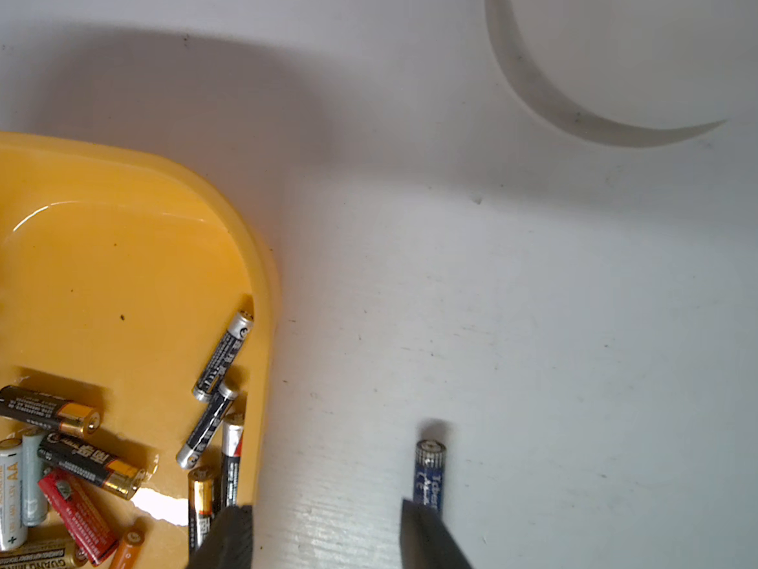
so is the blue battery at column 431, row 450 left of the tool tip or what nope
You're trying to reach the shallow yellow plastic storage box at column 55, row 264. Move left or right? Reply in plain English. Left, judging by the image.
